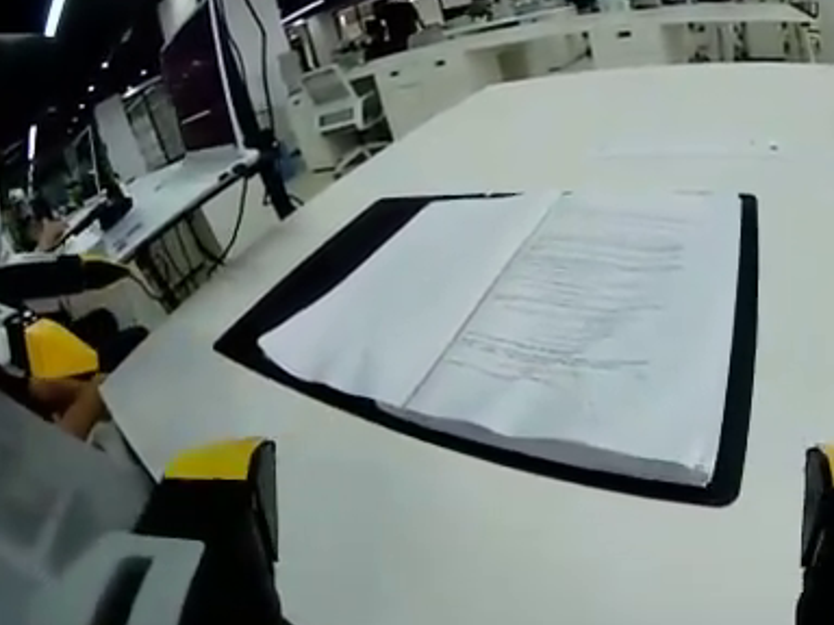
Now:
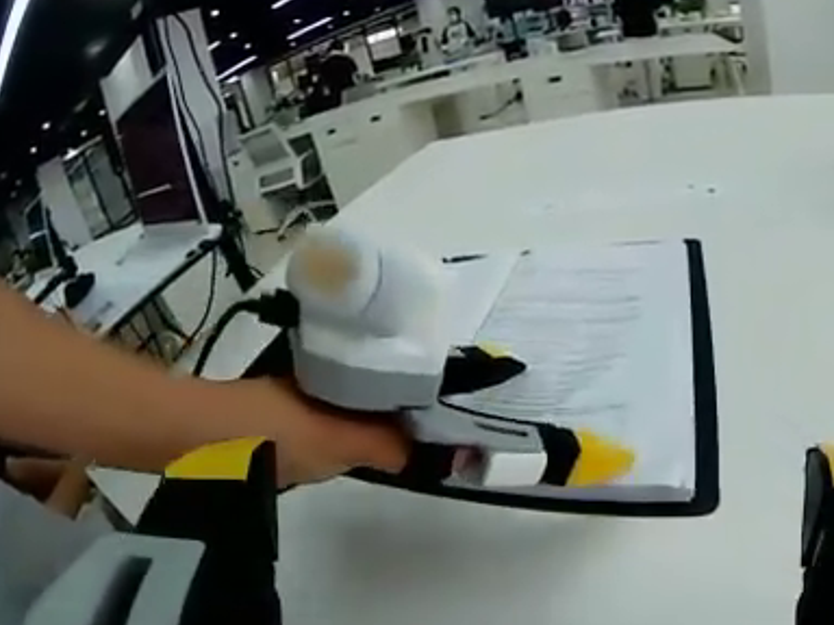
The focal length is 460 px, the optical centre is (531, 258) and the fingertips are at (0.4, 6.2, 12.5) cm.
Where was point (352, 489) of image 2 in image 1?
[357, 431]
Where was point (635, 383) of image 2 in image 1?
[664, 339]
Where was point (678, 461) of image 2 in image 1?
[698, 437]
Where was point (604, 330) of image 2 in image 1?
[639, 279]
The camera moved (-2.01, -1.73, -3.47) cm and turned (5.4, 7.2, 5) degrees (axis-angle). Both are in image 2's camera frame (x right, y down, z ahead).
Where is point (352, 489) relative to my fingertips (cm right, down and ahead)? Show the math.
Same point in image 1: (357, 431)
Lens distortion: too large to triangulate
Depth by eye: about 28.7 cm
Right of the camera: about -13.0 cm
Down from the camera: about 16.9 cm
From the fingertips = (right, down, depth) - fingertips = (-13.0, 16.9, 28.7) - (0.4, 6.2, 12.5) = (-13.4, 10.7, 16.2) cm
If I closed now, would that point be between the fingertips? no
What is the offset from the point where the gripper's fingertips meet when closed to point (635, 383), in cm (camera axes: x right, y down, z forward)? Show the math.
Same point in image 1: (664, 339)
Lens distortion: small
Without the rotation = (664, 339) rotated by (-5.4, -7.2, -5) degrees = (614, 372)
Shift in x = 614 - 635 = -21 px
Pixels from centre = 614 - 531 = 83 px
Depth = (focal length * move right - pixels from centre * move ahead) / shift = (460 * (-2.01) - 83 * (-3.47)) / (-21) = (-924.6 - (-288.01)) / (-21) = -636.59 / (-21) = 30.3 cm
Right of the camera: about 7.2 cm
Down from the camera: about 8.6 cm
From the fingertips = (right, down, depth) - fingertips = (7.2, 8.6, 30.3) - (0.4, 6.2, 12.5) = (6.8, 2.4, 17.8) cm
If I closed now, would that point be between the fingertips? no
